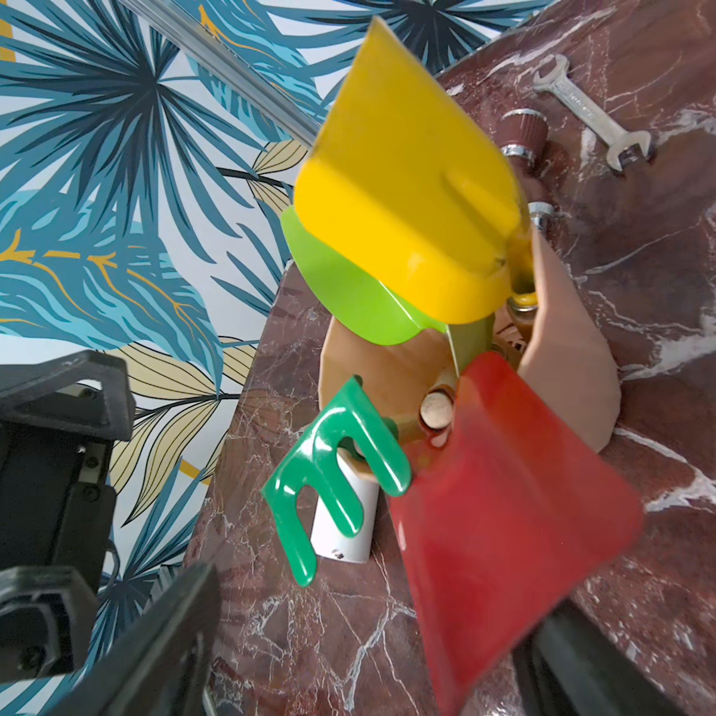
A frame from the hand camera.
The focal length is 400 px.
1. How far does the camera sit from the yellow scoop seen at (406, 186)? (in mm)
It's roughly 119mm from the lens.
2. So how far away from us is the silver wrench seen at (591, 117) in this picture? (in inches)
It's 11.6in away.
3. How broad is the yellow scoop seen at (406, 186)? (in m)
Roughly 0.082m.
